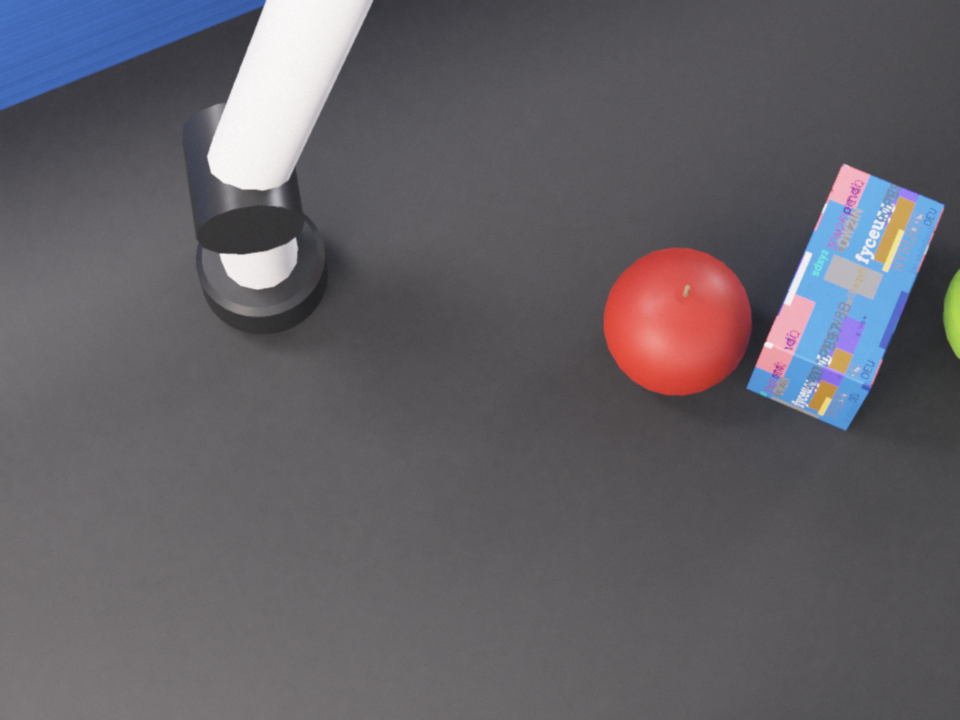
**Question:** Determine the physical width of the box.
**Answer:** 6.2 cm

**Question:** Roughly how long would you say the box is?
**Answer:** 14.0 cm

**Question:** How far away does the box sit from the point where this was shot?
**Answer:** 103.7 cm

